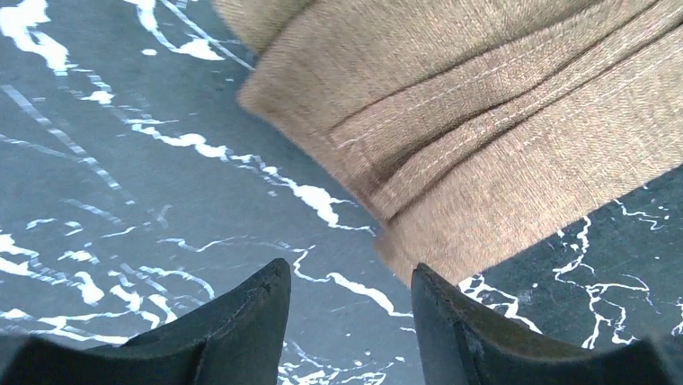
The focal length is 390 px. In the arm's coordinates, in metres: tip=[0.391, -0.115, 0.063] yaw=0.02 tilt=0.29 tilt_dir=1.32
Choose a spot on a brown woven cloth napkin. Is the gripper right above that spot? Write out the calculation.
Brown woven cloth napkin: pixel (490, 112)
Spot straight below the gripper: (342, 203)
Gap right in the picture ≈ 0.060 m
Gap up in the picture ≈ 0.046 m
Picture right, in the arm's axes = (cos(yaw), sin(yaw)) = (cos(0.02), sin(0.02)) = (1.000, 0.020)
Picture up, in the arm's axes = (-sin(yaw), cos(yaw)) = (-0.020, 1.000)
Move = gap right × picture right + gap up × picture up = 0.060 × (1.000, 0.020) + 0.046 × (-0.020, 1.000) = (0.059, 0.047) m
New position = tip + move = (0.391, -0.115) + (0.059, 0.047) = (0.450, -0.068) m
Distance to move = √(0.059² + 0.047²) = 0.075 m
Lined up (within 0.02 m)? 0.075 ≥ 0.02, so no
